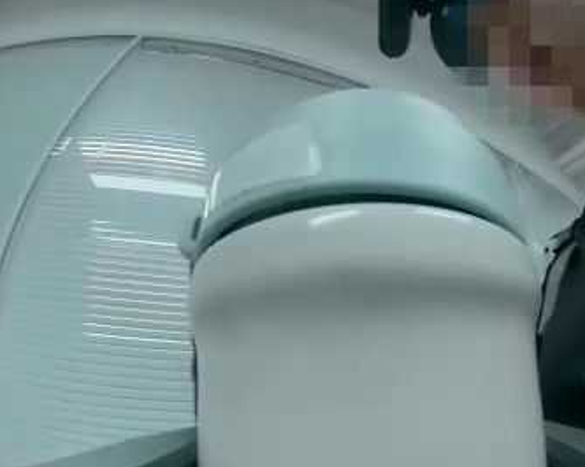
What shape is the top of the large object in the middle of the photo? rounded, like a dome
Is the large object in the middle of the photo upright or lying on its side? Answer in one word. Upright
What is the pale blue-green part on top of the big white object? a lid or cap
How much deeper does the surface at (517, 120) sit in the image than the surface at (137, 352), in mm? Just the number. 1185
